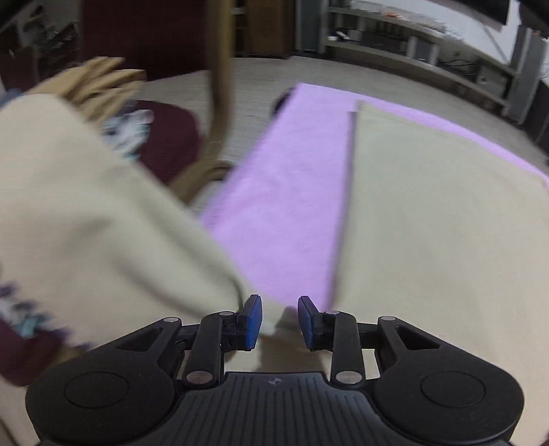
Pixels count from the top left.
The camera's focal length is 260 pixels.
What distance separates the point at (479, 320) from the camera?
6.4 inches

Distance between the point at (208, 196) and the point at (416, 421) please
10.2 inches

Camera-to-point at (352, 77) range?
55.4 inches

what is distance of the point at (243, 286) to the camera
6.5 inches

